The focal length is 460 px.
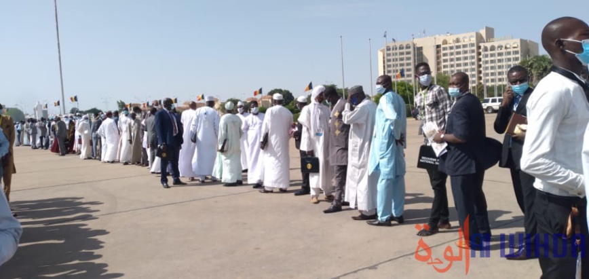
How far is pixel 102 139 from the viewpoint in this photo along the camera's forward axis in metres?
16.5

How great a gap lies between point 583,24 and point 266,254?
3671 mm

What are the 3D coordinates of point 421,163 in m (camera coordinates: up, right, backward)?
(-0.30, 1.59, -5.78)

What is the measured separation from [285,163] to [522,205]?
183 inches

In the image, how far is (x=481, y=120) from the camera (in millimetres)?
4902

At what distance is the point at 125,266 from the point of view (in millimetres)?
4871

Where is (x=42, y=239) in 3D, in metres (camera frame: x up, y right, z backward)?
(-1.33, -3.33, -6.09)

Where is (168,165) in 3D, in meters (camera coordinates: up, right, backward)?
(-0.66, -3.21, -11.74)

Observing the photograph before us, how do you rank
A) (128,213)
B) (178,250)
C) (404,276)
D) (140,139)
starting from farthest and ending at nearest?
(140,139) → (128,213) → (178,250) → (404,276)

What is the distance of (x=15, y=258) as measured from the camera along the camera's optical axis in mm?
5250

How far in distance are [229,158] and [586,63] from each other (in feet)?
26.0

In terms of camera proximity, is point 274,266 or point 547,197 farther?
point 274,266

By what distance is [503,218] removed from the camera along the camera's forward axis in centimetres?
622

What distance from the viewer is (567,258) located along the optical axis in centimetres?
254

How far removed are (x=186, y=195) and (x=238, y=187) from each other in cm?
122

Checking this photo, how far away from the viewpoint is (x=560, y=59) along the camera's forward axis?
2.70 metres

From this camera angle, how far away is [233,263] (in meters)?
4.82

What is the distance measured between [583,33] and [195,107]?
9.80 metres

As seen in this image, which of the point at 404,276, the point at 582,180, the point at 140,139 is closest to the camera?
the point at 582,180

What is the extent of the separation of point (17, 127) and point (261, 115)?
25.8 meters

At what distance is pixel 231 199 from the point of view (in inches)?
329

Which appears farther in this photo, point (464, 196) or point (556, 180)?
point (464, 196)

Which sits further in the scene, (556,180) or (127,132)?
(127,132)
